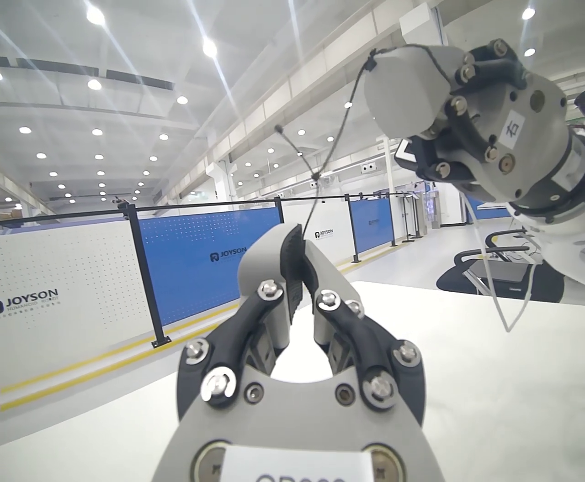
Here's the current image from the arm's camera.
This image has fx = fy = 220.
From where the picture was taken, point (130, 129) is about 4.42 m away.
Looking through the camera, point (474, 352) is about 0.34 m away.
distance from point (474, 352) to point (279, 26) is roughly 5.13 m
